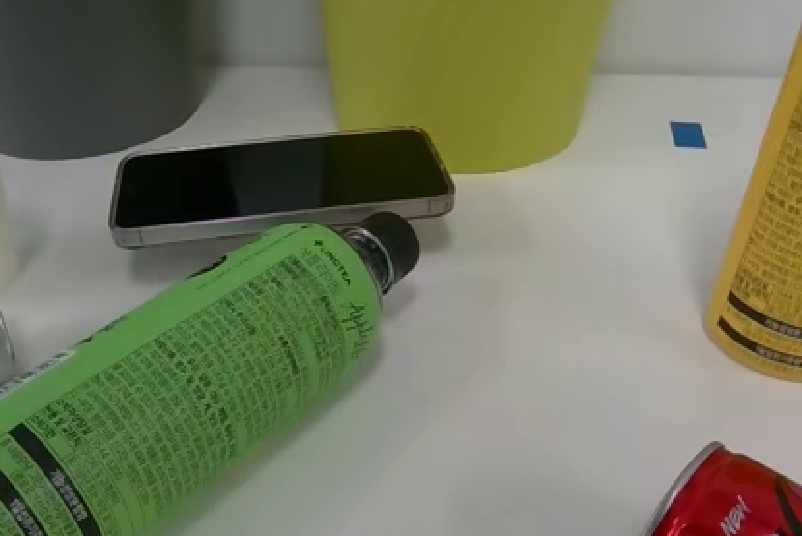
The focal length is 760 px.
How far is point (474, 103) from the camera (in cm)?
41.8
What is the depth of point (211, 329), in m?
0.245
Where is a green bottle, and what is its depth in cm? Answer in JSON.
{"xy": [165, 409], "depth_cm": 22.9}
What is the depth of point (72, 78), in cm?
45.8
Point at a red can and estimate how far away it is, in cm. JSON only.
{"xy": [737, 525], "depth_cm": 19.1}
